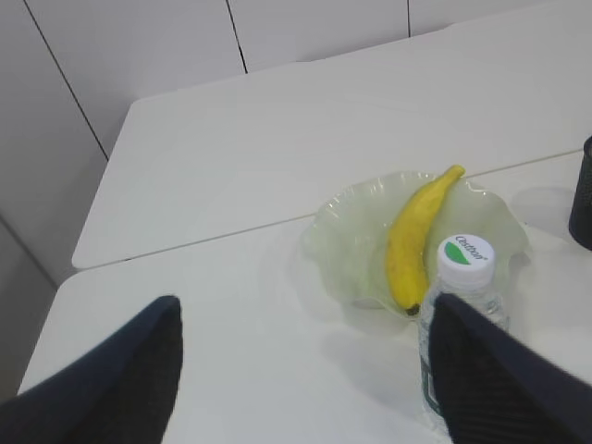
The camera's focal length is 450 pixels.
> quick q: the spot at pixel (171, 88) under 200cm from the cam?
Yes.
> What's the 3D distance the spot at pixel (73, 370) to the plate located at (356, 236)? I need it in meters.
0.467m.
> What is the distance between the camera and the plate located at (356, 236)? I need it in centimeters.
53.6cm.
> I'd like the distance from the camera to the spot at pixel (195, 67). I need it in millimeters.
1036mm.
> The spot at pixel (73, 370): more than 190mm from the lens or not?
No.
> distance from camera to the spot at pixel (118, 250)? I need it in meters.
0.628m.
